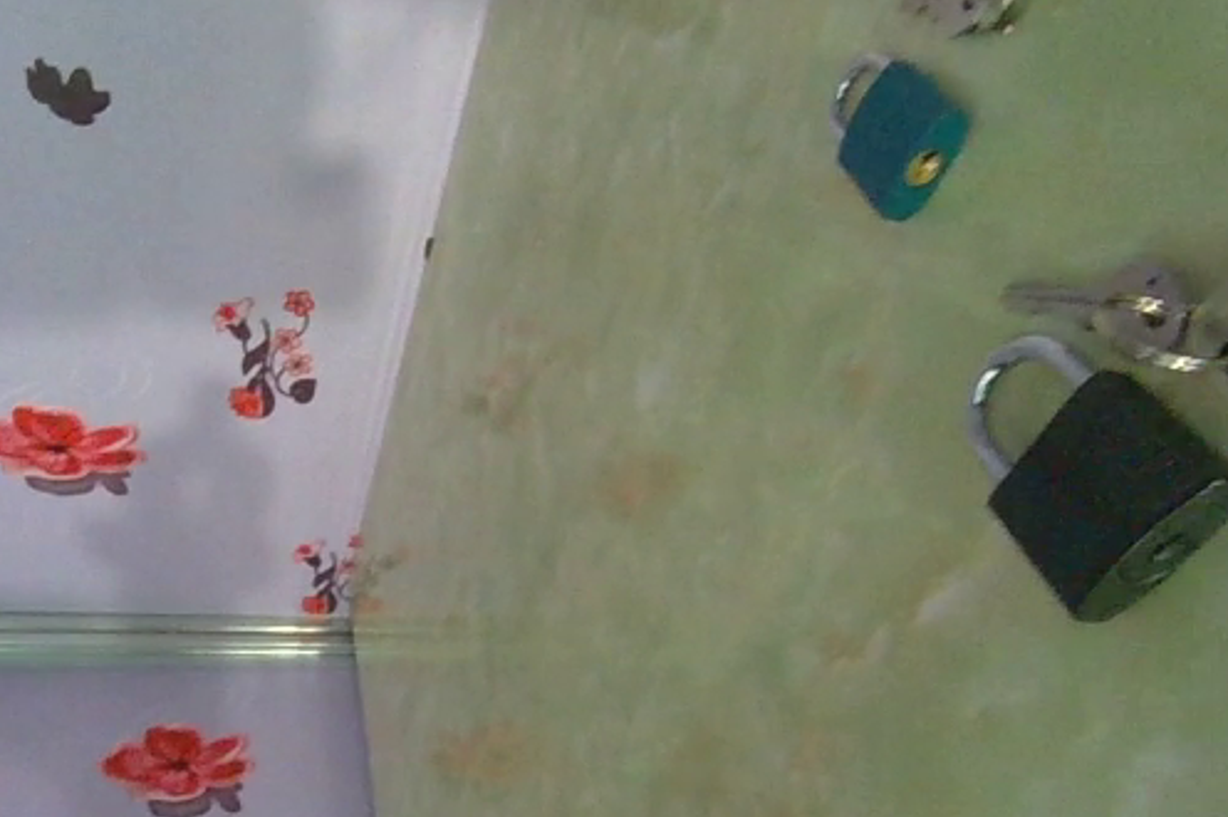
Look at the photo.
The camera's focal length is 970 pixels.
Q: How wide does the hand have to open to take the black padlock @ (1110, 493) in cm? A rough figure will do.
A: 3
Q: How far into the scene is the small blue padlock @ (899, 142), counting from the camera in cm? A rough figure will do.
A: 20
